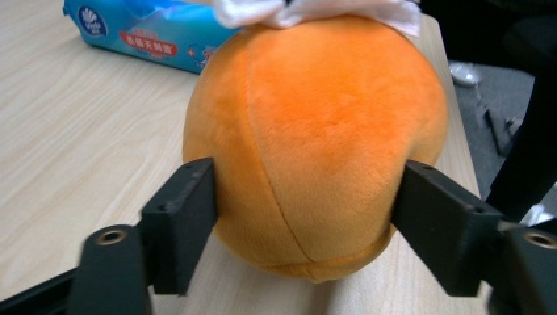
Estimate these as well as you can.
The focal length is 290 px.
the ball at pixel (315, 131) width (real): 7.3 centimetres
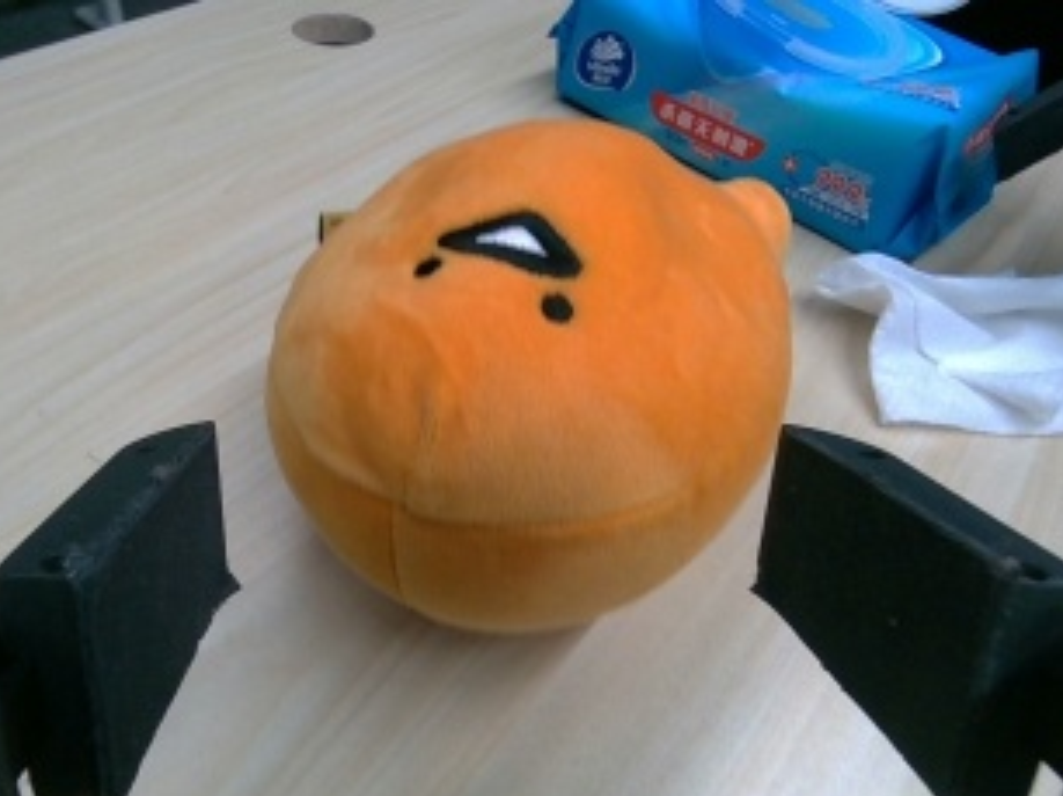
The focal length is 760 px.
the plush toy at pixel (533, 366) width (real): 11.2 centimetres
